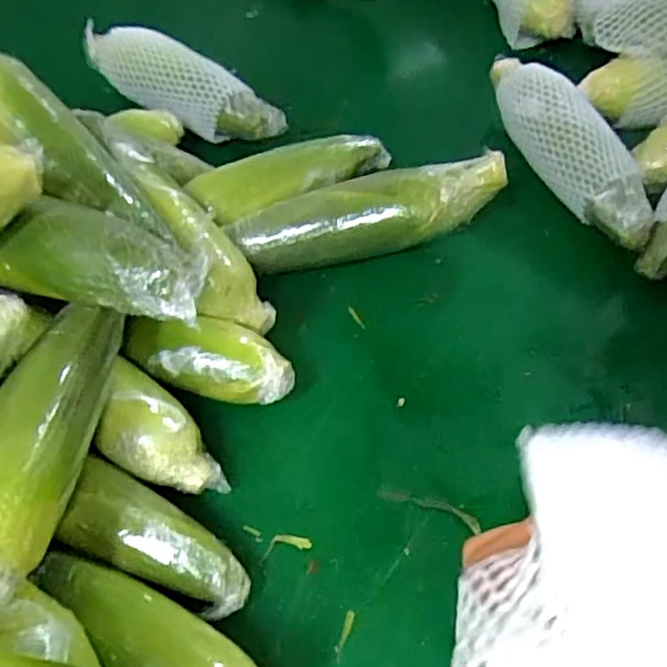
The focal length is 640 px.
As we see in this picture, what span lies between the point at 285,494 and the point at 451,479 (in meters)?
0.128

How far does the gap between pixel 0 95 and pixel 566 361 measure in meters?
0.489

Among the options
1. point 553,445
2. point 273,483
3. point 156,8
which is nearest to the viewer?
point 553,445

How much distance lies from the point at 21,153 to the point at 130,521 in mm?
246

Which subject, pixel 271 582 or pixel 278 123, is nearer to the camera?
pixel 271 582

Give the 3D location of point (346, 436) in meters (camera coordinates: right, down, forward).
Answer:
(0.011, 0.083, 0.512)

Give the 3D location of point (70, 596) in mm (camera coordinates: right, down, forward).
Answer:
(-166, 167, 404)

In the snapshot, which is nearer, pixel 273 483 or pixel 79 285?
pixel 79 285

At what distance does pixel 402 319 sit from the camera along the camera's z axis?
573 millimetres

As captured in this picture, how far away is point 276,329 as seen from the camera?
55.5cm

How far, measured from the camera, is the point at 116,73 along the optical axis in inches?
29.14

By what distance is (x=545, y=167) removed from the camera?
0.618m

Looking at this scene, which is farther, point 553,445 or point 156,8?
point 156,8

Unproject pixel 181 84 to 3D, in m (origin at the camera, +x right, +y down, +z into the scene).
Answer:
(-0.159, -0.262, 0.699)

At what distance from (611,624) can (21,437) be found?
32.5cm

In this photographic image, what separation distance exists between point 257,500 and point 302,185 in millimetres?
301

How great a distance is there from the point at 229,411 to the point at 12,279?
18.0cm

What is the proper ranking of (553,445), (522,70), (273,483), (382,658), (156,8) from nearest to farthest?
1. (553,445)
2. (382,658)
3. (273,483)
4. (522,70)
5. (156,8)

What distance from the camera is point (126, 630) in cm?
39.1

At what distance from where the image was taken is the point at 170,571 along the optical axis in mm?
422

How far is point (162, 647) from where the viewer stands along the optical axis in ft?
1.268

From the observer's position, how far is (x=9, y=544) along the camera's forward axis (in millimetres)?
343

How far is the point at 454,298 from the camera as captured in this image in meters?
0.585
